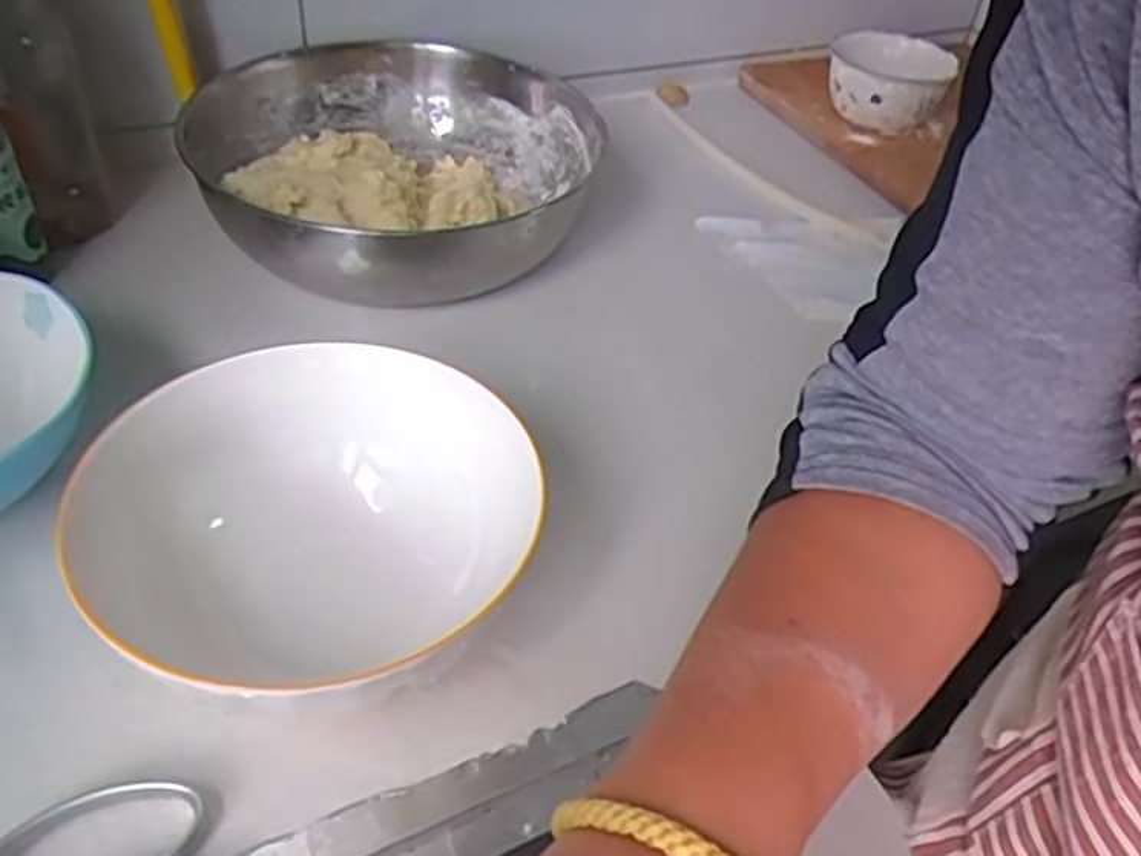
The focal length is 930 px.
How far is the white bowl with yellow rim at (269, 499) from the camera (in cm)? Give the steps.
Edge pixels: (56, 518), (545, 518)
Physical size ≈ 22.9 cm
Apparent size = 545 − 56 = 489 px
Depth = focal length × physical size ÷ apparent size = 930 × 22.9 ÷ 489 = 43.6 cm
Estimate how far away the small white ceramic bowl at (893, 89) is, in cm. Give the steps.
Edge pixels: (828, 75), (958, 75)
Physical size ≈ 12.5 cm
Apparent size = 958 − 828 = 130 px
Depth = focal length × physical size ÷ apparent size = 930 × 12.5 ÷ 130 = 89.4 cm
